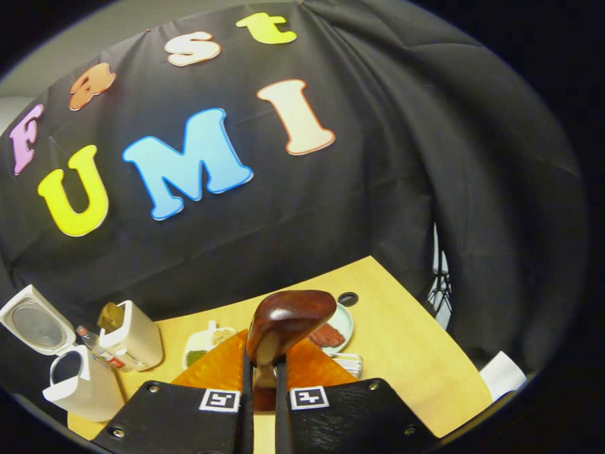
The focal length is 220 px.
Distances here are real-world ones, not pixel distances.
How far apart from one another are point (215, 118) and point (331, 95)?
400mm

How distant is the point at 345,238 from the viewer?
78.7 centimetres

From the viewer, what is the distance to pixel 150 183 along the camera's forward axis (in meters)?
0.55

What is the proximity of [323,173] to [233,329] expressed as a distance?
0.60 meters

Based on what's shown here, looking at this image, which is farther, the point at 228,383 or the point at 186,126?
the point at 186,126

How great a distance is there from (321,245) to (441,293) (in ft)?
2.33

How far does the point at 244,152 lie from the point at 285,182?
0.550 ft

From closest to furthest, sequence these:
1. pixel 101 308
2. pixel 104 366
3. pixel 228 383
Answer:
pixel 228 383 → pixel 104 366 → pixel 101 308

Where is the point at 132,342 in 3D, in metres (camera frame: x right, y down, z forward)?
(-0.417, 0.337, 0.355)

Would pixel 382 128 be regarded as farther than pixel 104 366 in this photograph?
Yes

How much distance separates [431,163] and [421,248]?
0.36 metres

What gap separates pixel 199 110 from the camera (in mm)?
537

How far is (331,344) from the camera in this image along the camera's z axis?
0.41 metres

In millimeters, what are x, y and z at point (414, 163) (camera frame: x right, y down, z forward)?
(393, -247, 656)

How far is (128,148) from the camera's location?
1.599 ft

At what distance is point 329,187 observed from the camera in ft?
2.35

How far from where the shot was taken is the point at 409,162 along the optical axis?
0.67m

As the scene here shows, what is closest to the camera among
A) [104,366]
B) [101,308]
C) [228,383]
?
[228,383]

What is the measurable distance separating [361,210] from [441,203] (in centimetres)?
28.9

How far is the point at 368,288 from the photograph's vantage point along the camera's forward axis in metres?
0.56

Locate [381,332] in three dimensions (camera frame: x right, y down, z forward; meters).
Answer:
(0.188, 0.260, 0.419)

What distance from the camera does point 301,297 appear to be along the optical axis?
0.08m

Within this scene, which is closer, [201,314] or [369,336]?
[369,336]
